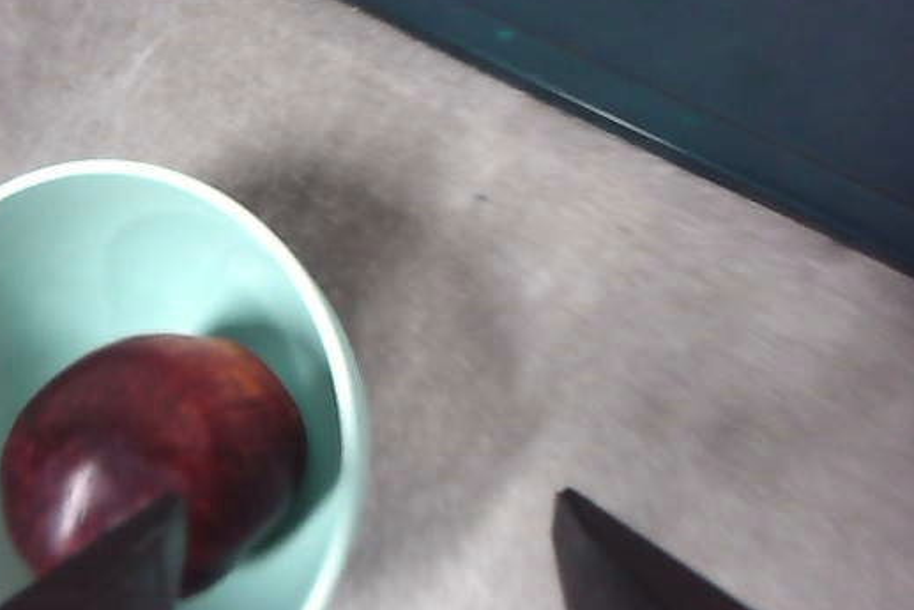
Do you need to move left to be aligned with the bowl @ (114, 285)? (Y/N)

Y

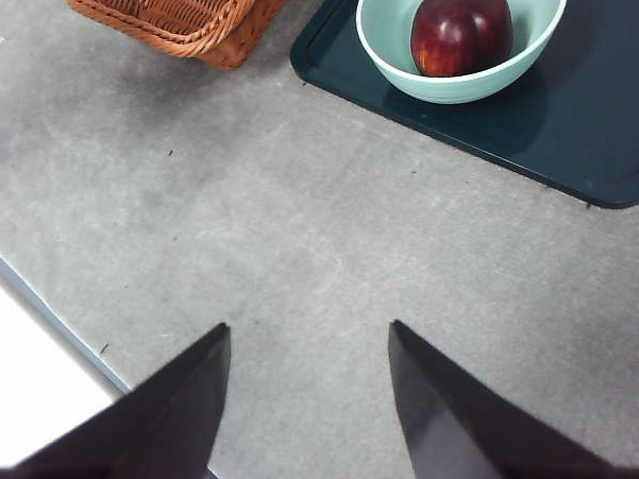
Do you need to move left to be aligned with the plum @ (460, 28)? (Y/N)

N

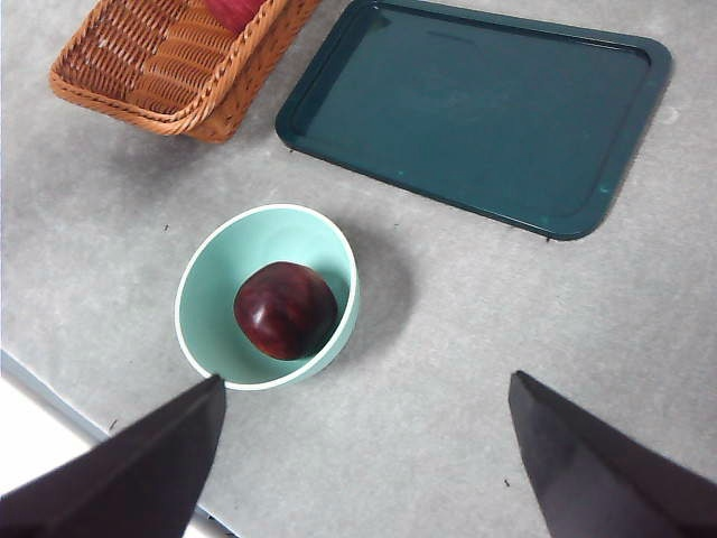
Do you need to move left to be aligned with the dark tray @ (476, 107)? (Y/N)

N

